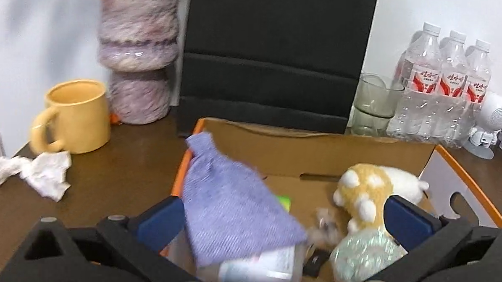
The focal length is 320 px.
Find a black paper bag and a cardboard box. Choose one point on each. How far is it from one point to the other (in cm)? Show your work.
Black paper bag: pixel (282, 25), depth ≈ 41.1 cm
Cardboard box: pixel (320, 140), depth ≈ 39.1 cm
Offset across the image ≈ 16.0 cm
Depth offset = 41.1 - 39.1 = 2.0 cm
Total distance = √(offset across the image² + depth offset²) = √(16.0² + 2.0²) = 16.1 cm
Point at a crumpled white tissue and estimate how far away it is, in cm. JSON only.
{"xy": [34, 172], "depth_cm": 28.8}
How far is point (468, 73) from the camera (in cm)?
52.1
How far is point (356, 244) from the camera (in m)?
0.240
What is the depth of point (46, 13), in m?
0.473
